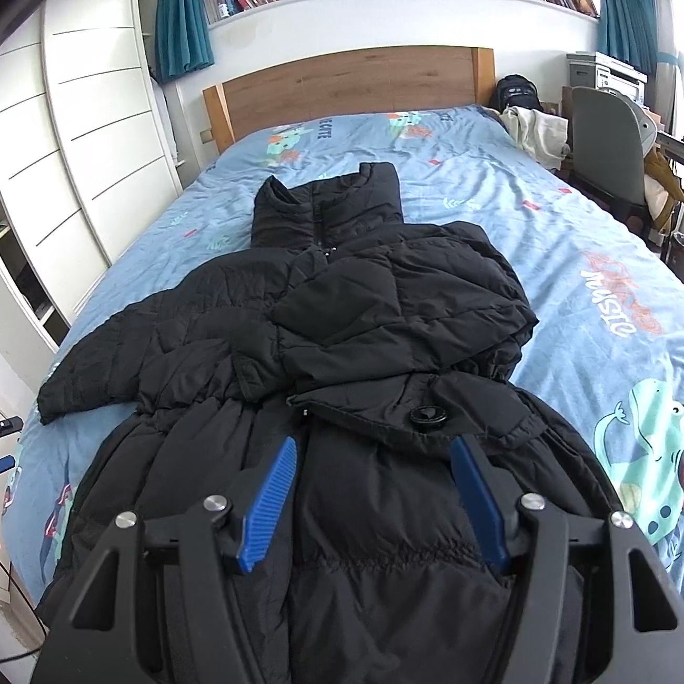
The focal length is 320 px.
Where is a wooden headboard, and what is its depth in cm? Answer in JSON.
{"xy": [347, 90], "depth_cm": 125.2}
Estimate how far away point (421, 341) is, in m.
0.286
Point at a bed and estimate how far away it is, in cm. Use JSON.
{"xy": [642, 295], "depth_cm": 38.5}
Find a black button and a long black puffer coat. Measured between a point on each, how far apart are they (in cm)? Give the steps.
Black button: at (427, 416), depth ≈ 23.0 cm
Long black puffer coat: at (368, 337), depth ≈ 29.2 cm
Offset across the image ≈ 7.5 cm
Depth offset = 29.2 - 23.0 = 6.2 cm
Total distance = √(offset across the image² + depth offset²) = √(7.5² + 6.2²) = 9.7 cm
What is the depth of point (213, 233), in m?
0.695
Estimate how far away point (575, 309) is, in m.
0.378
